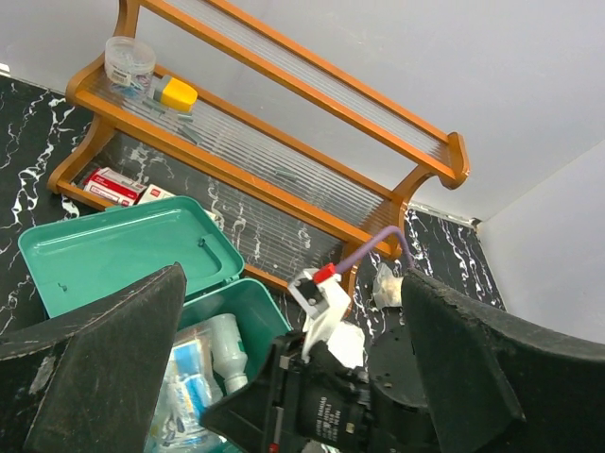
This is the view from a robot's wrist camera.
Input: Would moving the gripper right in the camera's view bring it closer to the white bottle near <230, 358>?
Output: no
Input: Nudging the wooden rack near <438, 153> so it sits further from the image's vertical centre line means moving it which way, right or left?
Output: right
